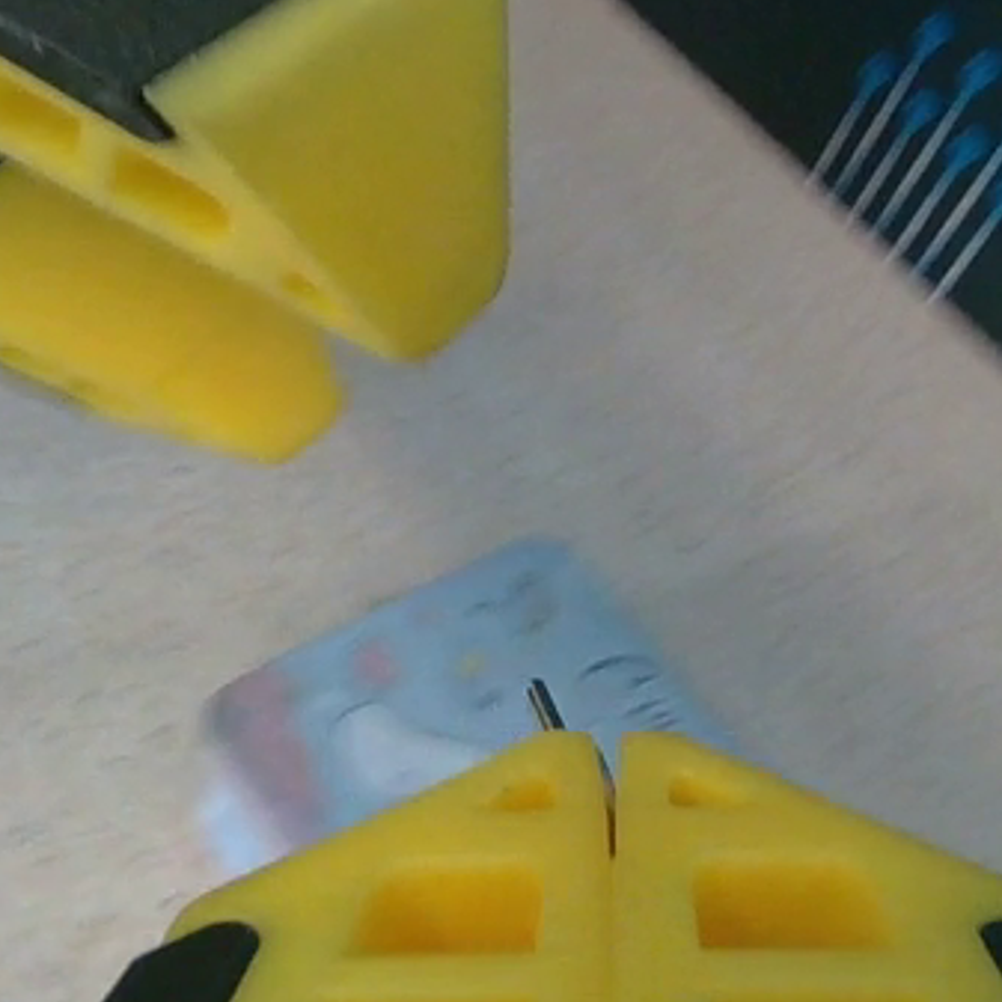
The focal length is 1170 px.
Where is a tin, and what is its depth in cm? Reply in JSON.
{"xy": [420, 685], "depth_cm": 34.0}
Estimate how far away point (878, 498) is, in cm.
56.4
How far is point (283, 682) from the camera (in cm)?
32.7
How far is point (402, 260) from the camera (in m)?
0.102
